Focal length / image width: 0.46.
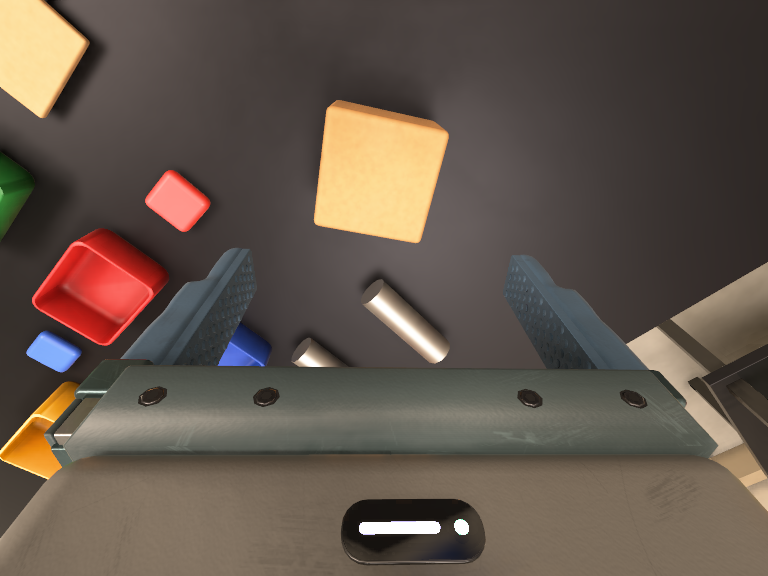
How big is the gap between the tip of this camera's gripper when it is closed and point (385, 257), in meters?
0.183

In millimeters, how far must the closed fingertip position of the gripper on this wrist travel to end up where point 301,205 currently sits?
181

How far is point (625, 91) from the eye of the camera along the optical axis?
0.281m

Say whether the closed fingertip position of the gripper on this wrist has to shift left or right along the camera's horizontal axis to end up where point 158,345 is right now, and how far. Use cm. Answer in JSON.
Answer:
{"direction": "left", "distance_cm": 6.0}

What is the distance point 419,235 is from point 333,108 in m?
0.102

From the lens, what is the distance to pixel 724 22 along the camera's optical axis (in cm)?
26.1

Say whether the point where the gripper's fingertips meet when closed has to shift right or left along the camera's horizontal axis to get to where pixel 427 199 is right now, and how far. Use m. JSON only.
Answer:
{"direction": "right", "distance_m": 0.031}

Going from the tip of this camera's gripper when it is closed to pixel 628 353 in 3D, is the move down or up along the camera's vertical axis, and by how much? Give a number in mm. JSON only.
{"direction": "down", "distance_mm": 26}

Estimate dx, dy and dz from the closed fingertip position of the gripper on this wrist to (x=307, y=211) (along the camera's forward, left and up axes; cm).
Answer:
(15.7, 6.6, 5.9)

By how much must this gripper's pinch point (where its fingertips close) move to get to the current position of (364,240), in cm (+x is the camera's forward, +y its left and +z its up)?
(17.3, 1.7, 3.6)

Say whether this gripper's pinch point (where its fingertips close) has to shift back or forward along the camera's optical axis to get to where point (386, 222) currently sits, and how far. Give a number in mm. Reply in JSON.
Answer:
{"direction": "forward", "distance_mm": 102}

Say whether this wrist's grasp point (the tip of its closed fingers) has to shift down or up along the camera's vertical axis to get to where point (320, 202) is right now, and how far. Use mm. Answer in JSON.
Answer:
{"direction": "up", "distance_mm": 52}

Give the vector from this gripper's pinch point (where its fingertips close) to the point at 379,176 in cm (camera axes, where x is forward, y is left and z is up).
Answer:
(8.5, 0.2, 6.8)

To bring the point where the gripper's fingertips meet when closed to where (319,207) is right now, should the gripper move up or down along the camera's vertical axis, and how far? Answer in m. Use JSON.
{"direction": "up", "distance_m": 0.049}

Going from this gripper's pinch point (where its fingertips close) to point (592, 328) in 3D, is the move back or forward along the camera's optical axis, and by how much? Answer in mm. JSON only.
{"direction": "back", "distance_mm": 50}

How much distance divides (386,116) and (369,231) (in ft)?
0.251

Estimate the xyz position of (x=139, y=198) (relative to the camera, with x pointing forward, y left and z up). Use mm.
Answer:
(311, 205, 75)

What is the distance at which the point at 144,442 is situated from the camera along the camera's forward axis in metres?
0.060

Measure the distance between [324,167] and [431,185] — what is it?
0.073 meters

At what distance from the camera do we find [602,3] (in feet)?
0.832
